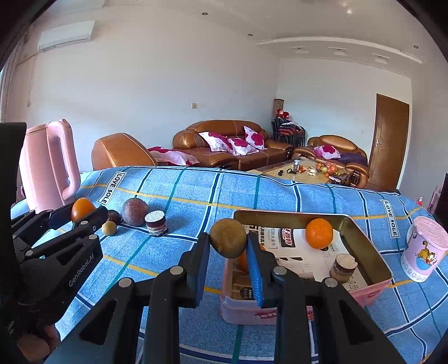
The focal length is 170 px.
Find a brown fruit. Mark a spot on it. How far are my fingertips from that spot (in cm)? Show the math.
Where the fingertips would meet: pixel (227, 240), depth: about 12.9 cm
Brown fruit: pixel (227, 234), depth: about 11.1 cm
Ahead = object depth - fingertip depth = 11.1 - 12.9 = -1.8 cm
Right of the fingertips: about 0.0 cm
Down from the fingertips: about -0.9 cm
Straight-line distance = sqrt(ahead^2 + right^2 + down^2) = sqrt((-1.8)^2 + 0.0^2 + (-0.9)^2) = 2.0 cm
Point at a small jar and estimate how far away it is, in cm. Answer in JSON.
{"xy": [156, 220], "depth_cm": 24.3}
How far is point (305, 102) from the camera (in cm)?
347.9
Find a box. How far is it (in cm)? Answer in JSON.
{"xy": [238, 310], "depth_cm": 12.0}
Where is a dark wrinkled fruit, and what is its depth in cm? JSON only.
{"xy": [114, 215], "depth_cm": 26.1}
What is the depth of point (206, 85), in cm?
247.9
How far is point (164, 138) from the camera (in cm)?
232.4
